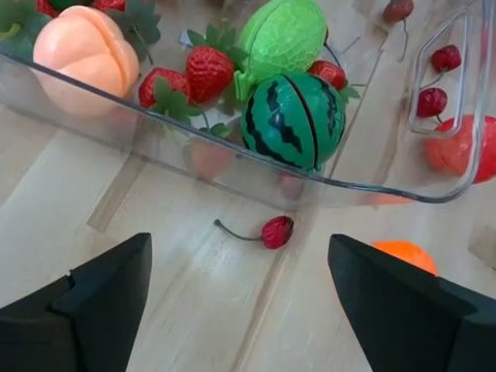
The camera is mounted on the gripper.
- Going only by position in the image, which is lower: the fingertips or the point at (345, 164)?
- The fingertips
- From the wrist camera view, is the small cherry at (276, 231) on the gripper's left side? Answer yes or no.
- No
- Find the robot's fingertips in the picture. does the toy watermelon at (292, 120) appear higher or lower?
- Higher
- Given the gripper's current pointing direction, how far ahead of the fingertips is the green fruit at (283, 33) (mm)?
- 131 millimetres
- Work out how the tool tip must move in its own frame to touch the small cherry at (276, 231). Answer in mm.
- 30 millimetres to the right; 42 millimetres down; 94 millimetres forward
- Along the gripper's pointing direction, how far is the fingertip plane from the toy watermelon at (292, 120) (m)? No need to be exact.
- 0.08 metres
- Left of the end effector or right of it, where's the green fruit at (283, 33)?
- Right
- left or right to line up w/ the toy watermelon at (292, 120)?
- Right
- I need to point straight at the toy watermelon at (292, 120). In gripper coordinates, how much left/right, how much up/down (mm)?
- 33 millimetres to the right; 29 millimetres up
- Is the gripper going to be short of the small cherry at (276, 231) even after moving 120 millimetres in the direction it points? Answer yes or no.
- No
